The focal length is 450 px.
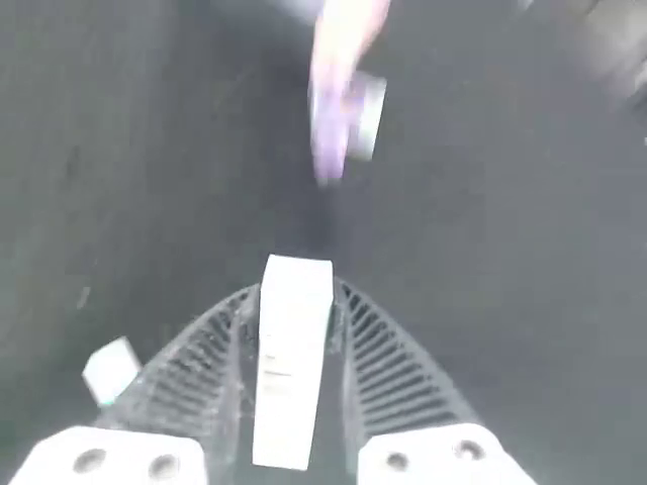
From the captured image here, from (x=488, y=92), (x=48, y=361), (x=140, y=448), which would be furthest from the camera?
(x=488, y=92)

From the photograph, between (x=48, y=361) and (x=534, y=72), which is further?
(x=534, y=72)

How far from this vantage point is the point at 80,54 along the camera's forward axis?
0.274m

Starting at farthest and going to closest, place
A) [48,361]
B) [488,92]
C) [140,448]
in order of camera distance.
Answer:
1. [488,92]
2. [48,361]
3. [140,448]

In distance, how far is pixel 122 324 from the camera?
25.8cm

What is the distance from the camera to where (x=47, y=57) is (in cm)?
26.9

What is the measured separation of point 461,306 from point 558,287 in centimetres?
7.8

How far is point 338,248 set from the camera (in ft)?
0.977

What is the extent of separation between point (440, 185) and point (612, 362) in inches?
6.95

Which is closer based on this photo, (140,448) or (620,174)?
(140,448)

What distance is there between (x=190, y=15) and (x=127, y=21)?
1.50 inches

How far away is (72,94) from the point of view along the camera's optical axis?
0.271m

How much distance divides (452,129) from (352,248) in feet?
0.380

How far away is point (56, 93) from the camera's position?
269 millimetres

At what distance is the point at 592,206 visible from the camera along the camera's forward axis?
1.139ft

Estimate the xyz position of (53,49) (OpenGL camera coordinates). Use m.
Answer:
(-0.165, 0.115, -0.271)

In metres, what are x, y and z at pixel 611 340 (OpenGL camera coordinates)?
(0.202, -0.070, -0.330)

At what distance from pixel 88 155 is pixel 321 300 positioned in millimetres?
215

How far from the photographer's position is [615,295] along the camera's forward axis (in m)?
0.338

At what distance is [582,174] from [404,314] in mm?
181

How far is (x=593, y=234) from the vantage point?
13.52 inches

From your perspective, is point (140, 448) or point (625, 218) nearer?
point (140, 448)

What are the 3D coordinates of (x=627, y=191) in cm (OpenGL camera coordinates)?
(23.0, 4.0, -35.5)
